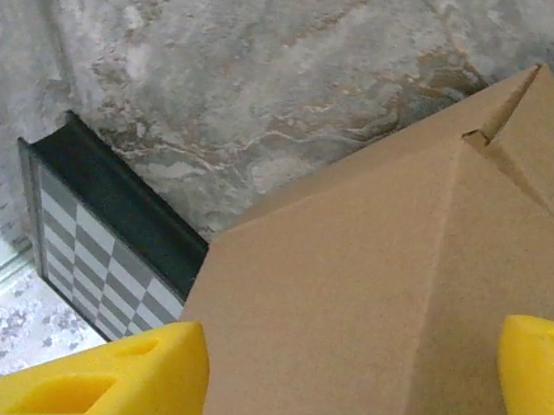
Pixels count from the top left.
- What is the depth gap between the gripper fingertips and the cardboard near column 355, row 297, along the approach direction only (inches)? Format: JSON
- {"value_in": 1.0}
